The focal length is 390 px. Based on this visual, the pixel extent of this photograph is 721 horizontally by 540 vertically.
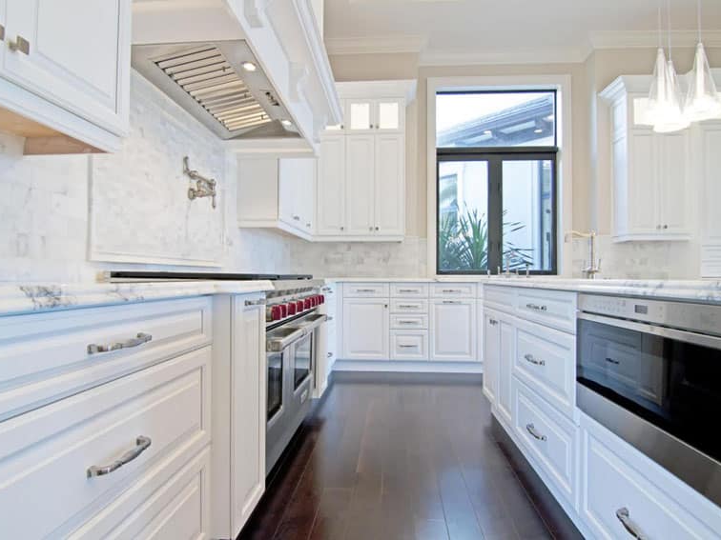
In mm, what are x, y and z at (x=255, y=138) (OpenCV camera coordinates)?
(-652, -816, 2438)

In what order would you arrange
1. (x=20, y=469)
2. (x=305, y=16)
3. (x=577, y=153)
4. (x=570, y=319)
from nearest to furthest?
1. (x=20, y=469)
2. (x=570, y=319)
3. (x=305, y=16)
4. (x=577, y=153)

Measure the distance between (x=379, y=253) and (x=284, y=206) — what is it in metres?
1.51

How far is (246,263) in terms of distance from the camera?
10.00 feet

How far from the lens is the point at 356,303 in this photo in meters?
3.76

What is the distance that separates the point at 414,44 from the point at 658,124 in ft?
8.85

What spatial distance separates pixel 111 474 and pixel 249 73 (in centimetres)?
147

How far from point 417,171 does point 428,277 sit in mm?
1185

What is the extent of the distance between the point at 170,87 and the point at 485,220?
3.53m

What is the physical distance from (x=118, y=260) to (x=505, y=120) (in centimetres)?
429

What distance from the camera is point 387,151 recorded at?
4015 millimetres

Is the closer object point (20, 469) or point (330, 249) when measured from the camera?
point (20, 469)

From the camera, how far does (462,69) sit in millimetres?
4383

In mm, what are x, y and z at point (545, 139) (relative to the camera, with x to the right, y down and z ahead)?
(2123, -1494, 4436)

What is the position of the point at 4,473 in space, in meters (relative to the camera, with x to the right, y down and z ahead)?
(-0.52, 0.30, 0.58)

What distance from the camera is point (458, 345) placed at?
370 centimetres

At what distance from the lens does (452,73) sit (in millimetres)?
4385

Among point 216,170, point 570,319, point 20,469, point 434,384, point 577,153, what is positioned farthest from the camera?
point 577,153

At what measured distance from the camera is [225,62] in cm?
155

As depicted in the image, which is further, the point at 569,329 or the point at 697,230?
the point at 697,230

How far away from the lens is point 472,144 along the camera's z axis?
14.7 feet

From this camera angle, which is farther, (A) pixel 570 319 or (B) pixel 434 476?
(B) pixel 434 476

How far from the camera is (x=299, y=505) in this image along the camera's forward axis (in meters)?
1.59
